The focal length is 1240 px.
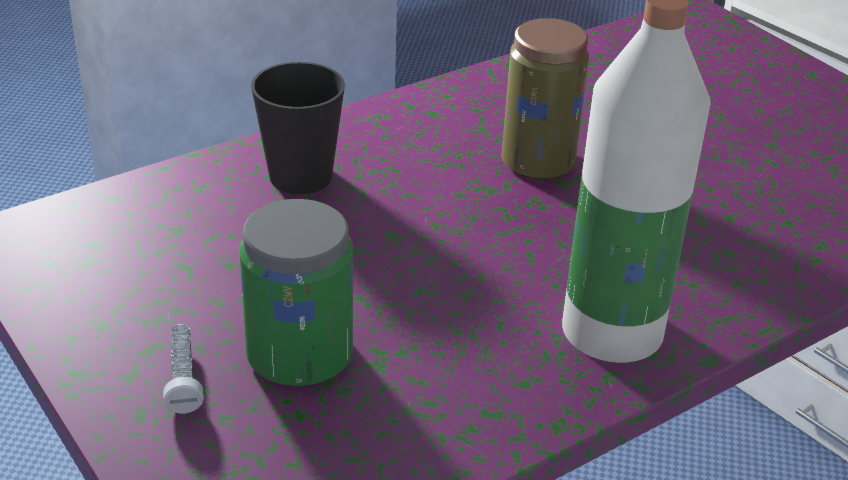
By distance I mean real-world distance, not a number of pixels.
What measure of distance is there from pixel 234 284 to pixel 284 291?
179 millimetres

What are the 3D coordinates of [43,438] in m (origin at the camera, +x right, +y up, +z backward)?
(-0.683, -0.356, -2.232)

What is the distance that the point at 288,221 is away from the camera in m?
0.966

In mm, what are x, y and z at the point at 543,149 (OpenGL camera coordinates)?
(118, 90, -1231)

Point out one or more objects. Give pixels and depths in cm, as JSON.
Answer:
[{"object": "bottle", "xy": [636, 190], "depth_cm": 94.0}, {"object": "bolt", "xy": [183, 382], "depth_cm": 96.3}]

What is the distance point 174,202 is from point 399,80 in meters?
2.144

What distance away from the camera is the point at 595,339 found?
103.7 centimetres

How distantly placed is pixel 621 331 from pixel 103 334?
434 mm

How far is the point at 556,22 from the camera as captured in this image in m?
1.217

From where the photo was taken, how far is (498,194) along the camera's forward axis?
1.237 m

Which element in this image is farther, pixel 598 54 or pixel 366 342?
pixel 598 54

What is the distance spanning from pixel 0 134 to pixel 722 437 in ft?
6.073

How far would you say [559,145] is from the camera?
123.2 cm

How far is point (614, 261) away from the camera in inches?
38.75

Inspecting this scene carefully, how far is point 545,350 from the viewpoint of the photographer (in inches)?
41.47

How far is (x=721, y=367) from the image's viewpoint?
1.044 m

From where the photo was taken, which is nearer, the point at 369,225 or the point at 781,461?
the point at 369,225
